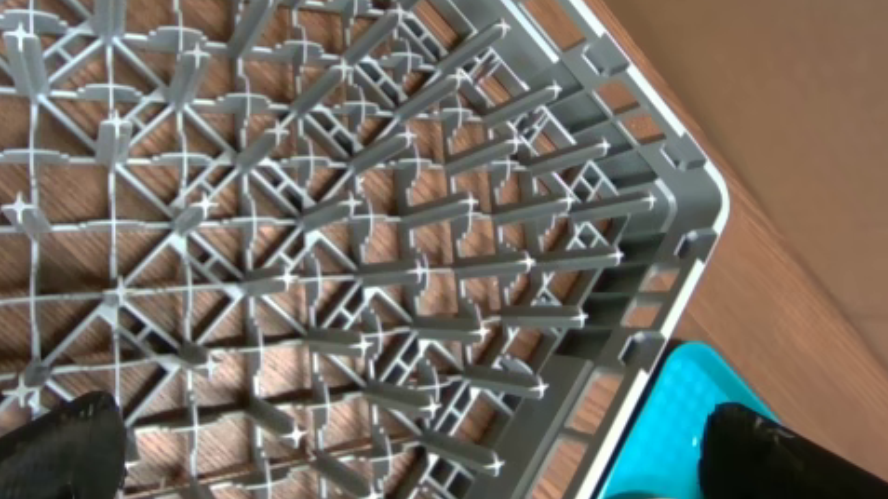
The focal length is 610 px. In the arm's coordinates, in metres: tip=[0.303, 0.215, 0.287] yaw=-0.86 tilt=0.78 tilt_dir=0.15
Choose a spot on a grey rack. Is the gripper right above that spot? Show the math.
Grey rack: at (375, 155)
Where the gripper would land: (176, 350)
Error right in the image ~ 0.110 m
Error up in the image ~ 0.123 m
Image right, in the arm's axes = (cos(yaw), sin(yaw)) = (cos(-0.86), sin(-0.86)) = (0.652, -0.758)
Image up, in the arm's axes = (-sin(yaw), cos(yaw)) = (0.758, 0.652)
Move = error right * image right + error up * image up = 0.110 * (0.652, -0.758) + 0.123 * (0.758, 0.652) = (0.165, -0.003) m
New position = tip + move = (0.303, 0.215) + (0.165, -0.003) = (0.468, 0.212) m
Length of the move = sqrt(0.165**2 + (-0.003)**2) = 0.165 m
Lined up (within 0.02 m)? 0.165 >= 0.02, so no
